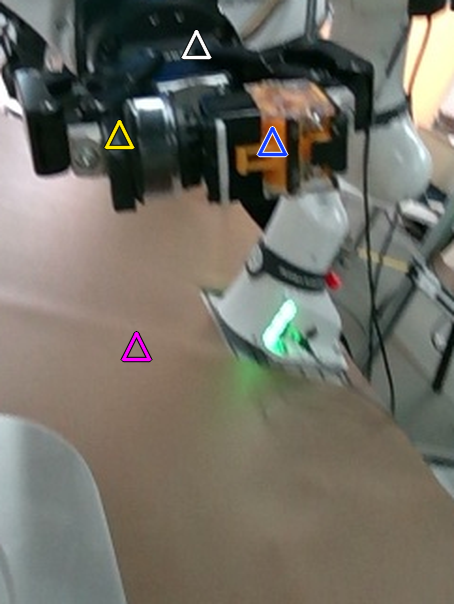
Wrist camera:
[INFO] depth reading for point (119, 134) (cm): 25.1
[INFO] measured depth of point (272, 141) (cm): 23.3
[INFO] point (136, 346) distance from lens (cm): 99.3
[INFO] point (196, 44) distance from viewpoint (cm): 32.8
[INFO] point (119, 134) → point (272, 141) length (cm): 5.6
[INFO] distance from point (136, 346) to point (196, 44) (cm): 69.7
